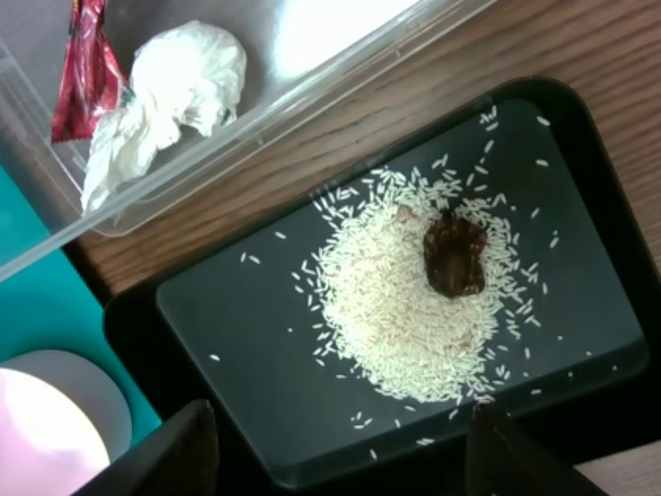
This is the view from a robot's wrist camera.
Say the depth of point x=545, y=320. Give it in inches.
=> roughly 10.8 in
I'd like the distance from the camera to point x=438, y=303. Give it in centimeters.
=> roughly 27.8 cm
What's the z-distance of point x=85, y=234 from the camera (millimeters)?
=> roughly 320 mm
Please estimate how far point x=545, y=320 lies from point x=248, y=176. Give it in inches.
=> roughly 7.1 in
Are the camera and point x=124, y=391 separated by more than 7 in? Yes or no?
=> yes
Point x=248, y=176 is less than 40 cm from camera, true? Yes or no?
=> yes
